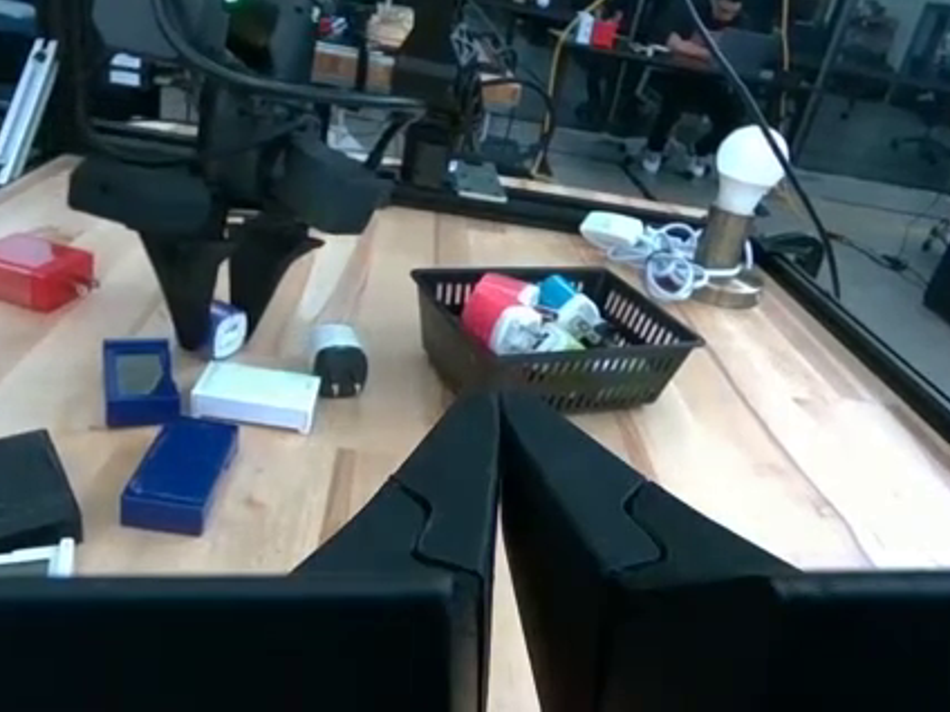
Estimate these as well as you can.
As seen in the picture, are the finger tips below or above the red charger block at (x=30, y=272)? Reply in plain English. In the picture, the finger tips are below the red charger block at (x=30, y=272).
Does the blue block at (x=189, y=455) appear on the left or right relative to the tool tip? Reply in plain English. Horizontally, the blue block at (x=189, y=455) is offset from the gripper to the left.
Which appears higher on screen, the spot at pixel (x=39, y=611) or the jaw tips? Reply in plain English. The jaw tips are higher in the frame.
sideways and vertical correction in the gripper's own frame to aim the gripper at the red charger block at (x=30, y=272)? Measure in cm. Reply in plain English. The in-plane displacement from the gripper axis to the red charger block at (x=30, y=272) amounts to 26 cm to the left and 8 cm down.
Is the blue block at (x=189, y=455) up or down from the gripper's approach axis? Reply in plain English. To aim directly at the blue block at (x=189, y=455), the end effector must shift, in its own frame, down.
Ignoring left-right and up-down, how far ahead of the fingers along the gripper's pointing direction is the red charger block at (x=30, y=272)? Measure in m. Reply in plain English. In the pointing direction, the distance still to close between the jaws and the red charger block at (x=30, y=272) is 0.32 m.
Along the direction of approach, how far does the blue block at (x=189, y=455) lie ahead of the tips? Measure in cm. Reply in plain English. Along where the gripper points, the separation between its tips and the blue block at (x=189, y=455) is 19 cm.
